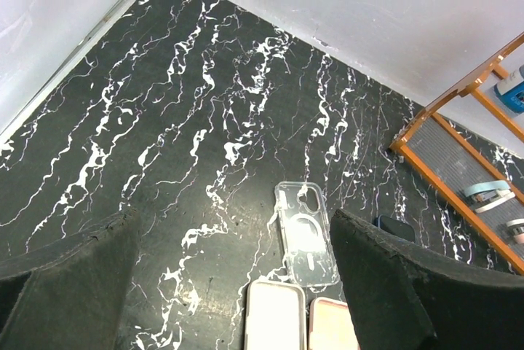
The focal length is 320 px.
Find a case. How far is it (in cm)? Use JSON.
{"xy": [304, 224], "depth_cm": 46.0}
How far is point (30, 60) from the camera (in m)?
0.402
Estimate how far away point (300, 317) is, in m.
0.391
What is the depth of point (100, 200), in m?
0.378
